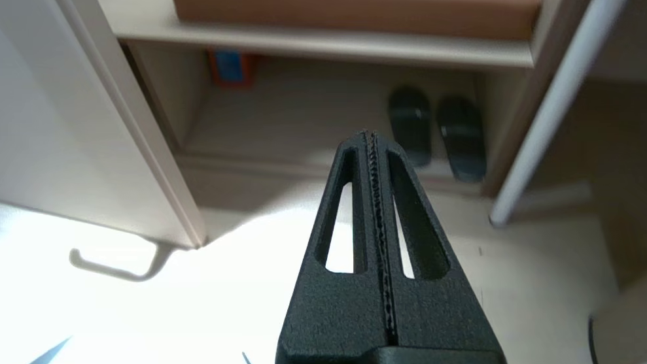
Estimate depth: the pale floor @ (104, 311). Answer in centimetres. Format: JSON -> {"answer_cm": 93.5}
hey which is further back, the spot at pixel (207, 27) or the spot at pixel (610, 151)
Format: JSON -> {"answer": "spot at pixel (610, 151)"}
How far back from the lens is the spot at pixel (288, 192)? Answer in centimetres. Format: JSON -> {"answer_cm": 106.8}
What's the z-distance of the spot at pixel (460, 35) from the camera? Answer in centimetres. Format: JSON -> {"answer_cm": 75.4}
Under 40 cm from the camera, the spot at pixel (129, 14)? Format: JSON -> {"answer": false}
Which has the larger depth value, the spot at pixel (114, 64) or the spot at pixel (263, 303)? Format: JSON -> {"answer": "spot at pixel (263, 303)"}
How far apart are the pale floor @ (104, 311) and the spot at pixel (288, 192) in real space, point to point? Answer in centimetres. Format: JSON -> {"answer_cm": 49.4}
